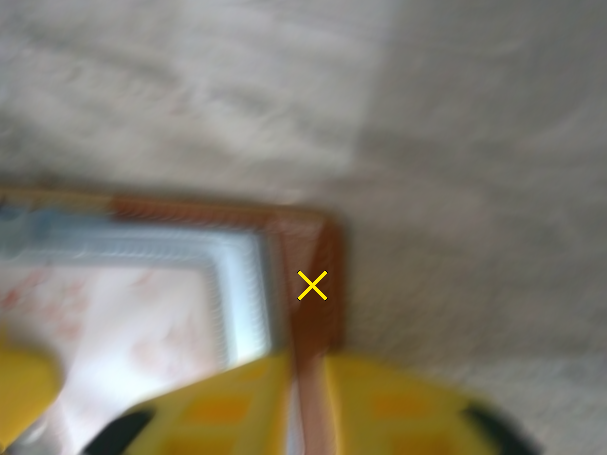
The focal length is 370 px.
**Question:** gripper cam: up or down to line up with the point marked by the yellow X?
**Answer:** up

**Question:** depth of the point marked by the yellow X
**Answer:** 8.1 cm

